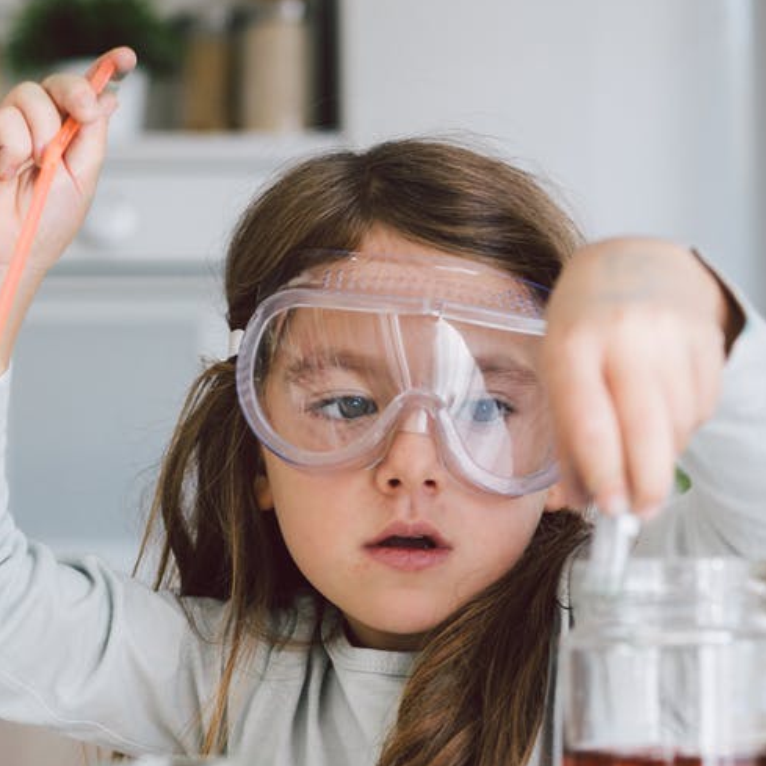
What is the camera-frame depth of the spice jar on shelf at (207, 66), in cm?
325.0
